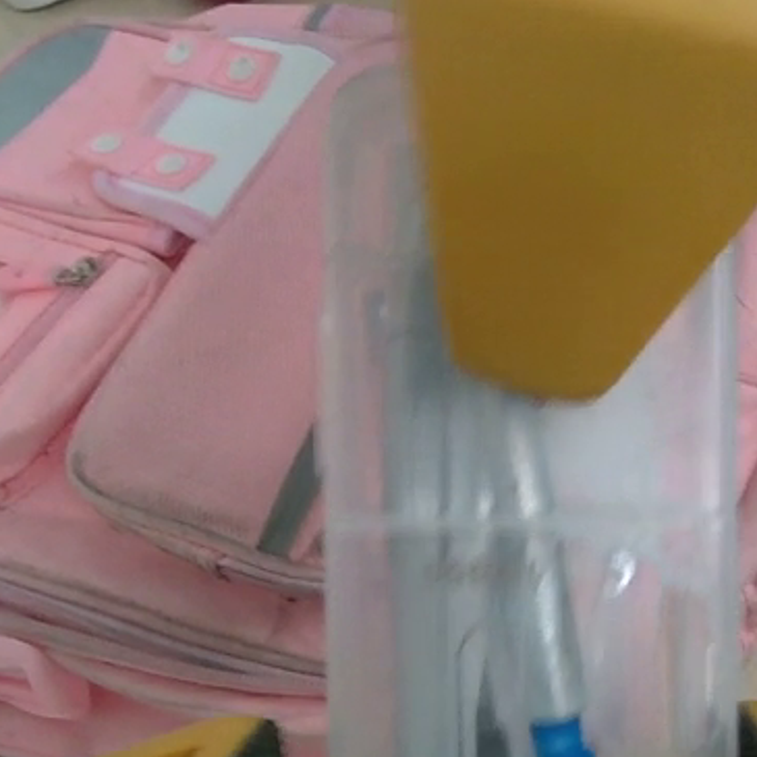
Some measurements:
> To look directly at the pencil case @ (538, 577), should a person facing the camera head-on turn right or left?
left
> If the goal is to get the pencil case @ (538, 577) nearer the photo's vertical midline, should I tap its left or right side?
right
